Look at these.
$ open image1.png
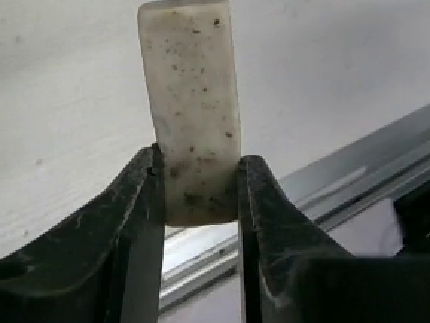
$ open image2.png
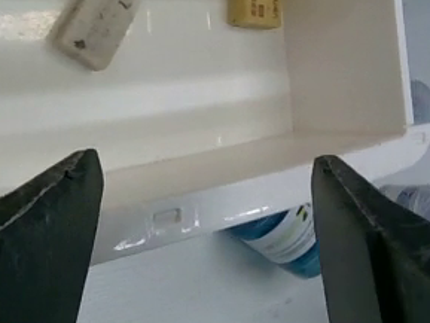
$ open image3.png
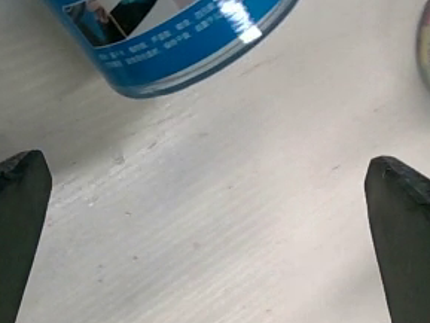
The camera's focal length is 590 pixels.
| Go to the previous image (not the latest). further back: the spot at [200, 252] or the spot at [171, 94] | the spot at [200, 252] |
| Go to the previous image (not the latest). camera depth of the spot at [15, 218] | 3.9 inches |
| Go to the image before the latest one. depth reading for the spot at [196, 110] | 10.1 inches |
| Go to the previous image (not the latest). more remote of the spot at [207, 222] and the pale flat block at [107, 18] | the pale flat block at [107, 18] |
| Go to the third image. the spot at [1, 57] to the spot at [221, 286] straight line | 4.8 inches |
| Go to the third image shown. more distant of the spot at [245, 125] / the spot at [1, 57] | the spot at [245, 125] |
